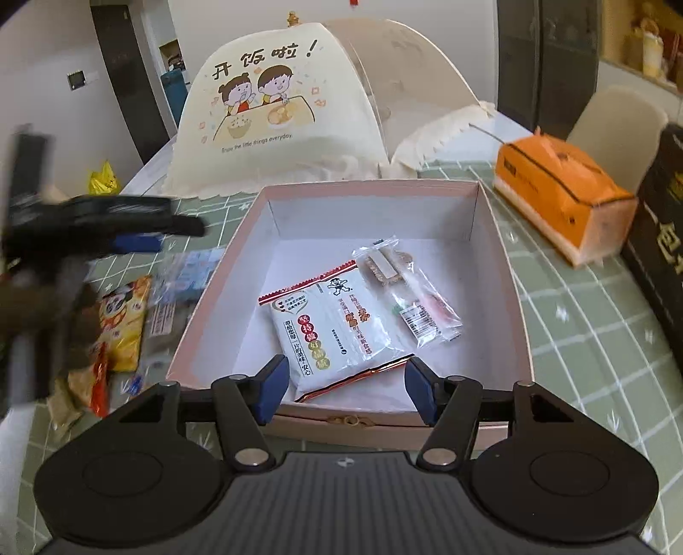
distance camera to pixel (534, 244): 281 mm
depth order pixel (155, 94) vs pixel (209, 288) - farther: Pixel (155, 94)
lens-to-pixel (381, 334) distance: 222 mm
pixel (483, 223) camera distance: 247 mm
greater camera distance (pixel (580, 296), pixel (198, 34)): Pixel (198, 34)
